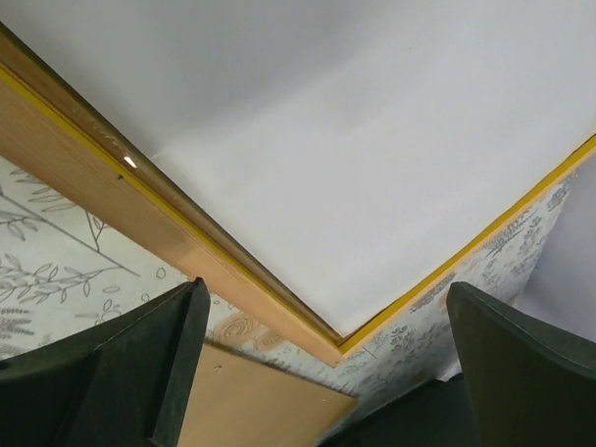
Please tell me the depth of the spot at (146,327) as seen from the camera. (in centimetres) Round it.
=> approx. 10 cm
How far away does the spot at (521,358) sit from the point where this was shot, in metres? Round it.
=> approx. 0.09 m
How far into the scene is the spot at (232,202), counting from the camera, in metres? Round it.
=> approx. 0.18 m
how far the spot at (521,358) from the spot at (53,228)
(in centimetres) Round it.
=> approx. 15 cm
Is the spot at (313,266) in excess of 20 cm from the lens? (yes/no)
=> yes
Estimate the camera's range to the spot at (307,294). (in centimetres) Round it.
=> approx. 28 cm
